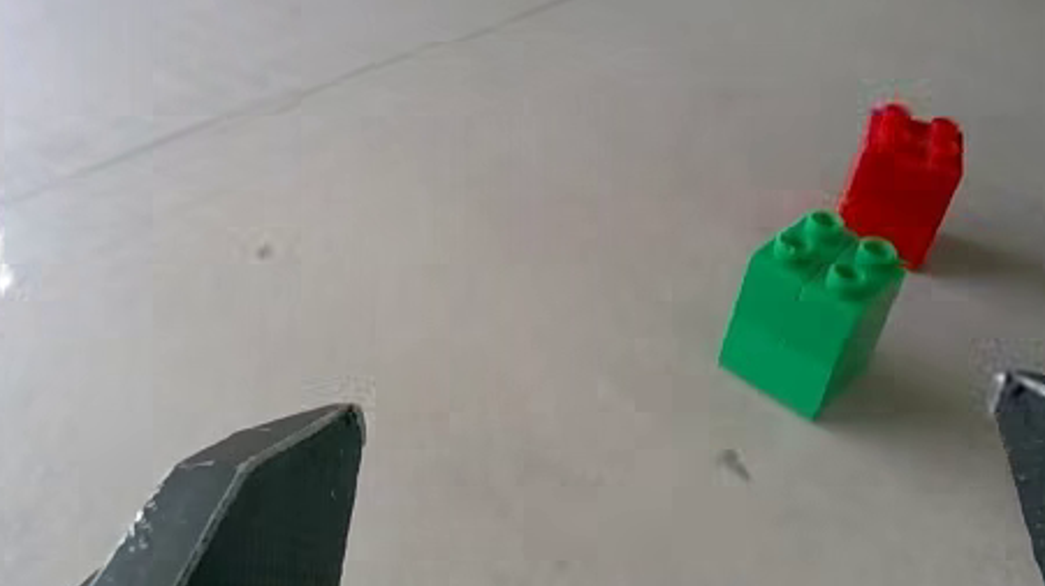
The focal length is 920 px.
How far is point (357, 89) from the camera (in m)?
0.337
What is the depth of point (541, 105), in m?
0.344
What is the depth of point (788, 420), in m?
0.232
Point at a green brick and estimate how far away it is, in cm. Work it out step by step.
Location: (816, 293)
Edges: (769, 394), (847, 231)
Span in the image = sqrt((847 - 769)**2 + (394 - 231)**2) = 181 px
True span ~ 4.7 cm
Distance = focal length * true span / span in the image = 920 * 4.7 / 181 = 23.9 cm
